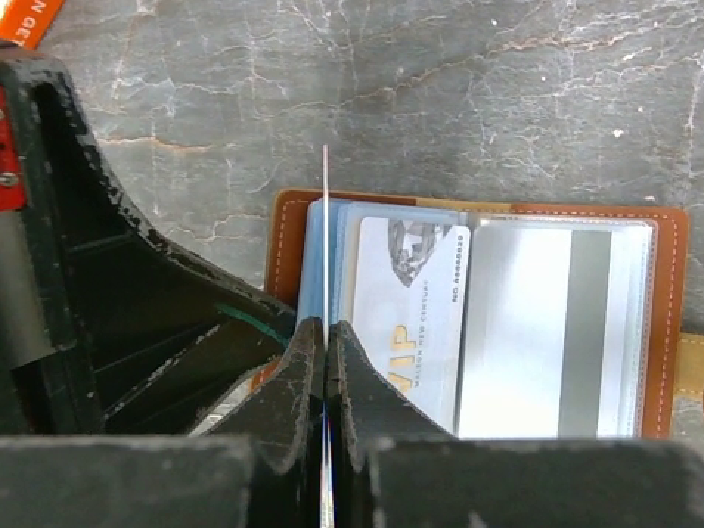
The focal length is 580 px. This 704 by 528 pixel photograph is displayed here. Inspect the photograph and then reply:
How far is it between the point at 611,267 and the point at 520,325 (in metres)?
0.036

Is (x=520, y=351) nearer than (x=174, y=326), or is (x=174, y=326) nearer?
(x=174, y=326)

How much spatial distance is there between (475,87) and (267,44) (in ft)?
0.306

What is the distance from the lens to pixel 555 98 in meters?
0.218

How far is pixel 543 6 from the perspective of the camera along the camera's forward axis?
0.219 metres

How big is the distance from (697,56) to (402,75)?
10.5cm

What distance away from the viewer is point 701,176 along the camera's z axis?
0.670 feet

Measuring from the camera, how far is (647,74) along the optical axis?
209 mm

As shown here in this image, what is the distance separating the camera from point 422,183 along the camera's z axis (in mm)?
233

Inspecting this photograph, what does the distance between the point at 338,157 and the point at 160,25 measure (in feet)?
0.366

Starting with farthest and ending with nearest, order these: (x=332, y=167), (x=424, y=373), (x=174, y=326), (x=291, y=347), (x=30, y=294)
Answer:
(x=332, y=167) → (x=424, y=373) → (x=174, y=326) → (x=291, y=347) → (x=30, y=294)

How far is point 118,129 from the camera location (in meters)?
0.277

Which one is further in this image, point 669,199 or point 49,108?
point 669,199

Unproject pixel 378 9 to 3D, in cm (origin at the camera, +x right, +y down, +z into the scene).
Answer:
(1.1, -10.5, 23.8)

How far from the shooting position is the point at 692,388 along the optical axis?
0.624ft

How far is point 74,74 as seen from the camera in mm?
284

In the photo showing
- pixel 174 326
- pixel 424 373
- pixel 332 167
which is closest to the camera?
pixel 174 326

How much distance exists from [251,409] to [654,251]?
15.8cm

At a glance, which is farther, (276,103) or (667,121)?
(276,103)

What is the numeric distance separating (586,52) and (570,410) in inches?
5.13

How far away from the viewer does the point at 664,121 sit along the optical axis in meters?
0.207

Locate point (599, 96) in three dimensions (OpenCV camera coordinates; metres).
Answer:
(0.091, -0.061, 0.214)

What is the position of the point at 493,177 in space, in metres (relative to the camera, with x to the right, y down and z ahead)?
(0.055, -0.033, 0.225)
